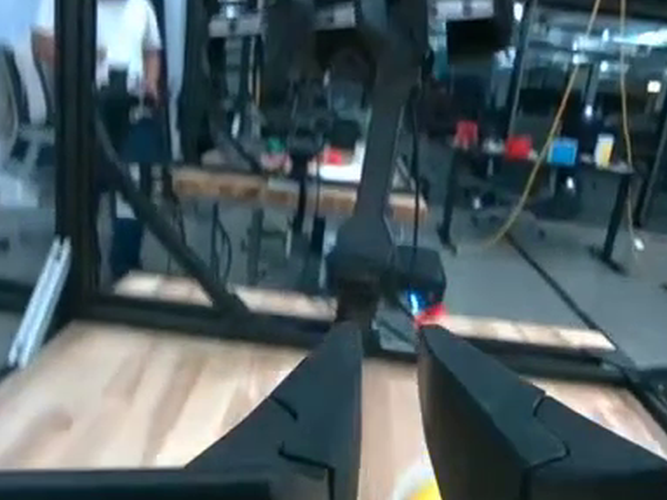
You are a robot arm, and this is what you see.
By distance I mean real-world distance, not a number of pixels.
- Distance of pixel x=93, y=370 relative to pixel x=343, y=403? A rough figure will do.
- ~24 inches
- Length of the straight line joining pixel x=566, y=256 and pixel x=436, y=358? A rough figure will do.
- ~187 inches
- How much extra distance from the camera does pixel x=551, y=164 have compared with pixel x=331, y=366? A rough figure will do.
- ~160 inches
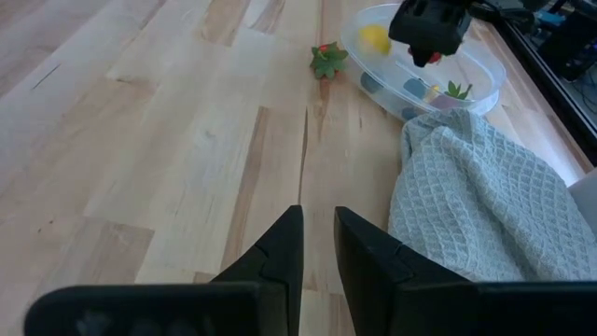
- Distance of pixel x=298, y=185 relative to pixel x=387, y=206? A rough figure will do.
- ~3 inches
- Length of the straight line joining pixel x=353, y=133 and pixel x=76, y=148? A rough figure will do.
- ~9 inches
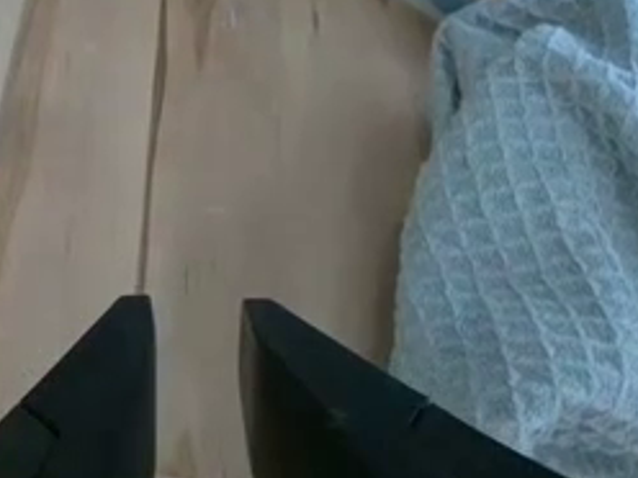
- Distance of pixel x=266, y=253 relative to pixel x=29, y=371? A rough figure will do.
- ~3 inches
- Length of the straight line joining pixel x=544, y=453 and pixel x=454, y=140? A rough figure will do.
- ~3 inches
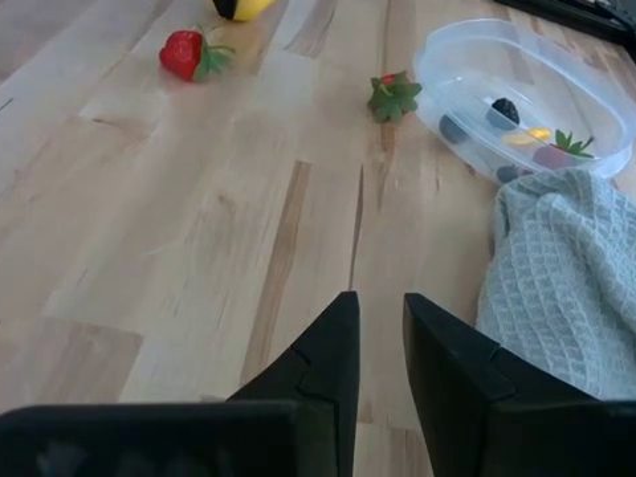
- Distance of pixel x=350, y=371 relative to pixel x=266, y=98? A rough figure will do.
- ~11 inches
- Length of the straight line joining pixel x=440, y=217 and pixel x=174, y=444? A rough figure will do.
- ~10 inches
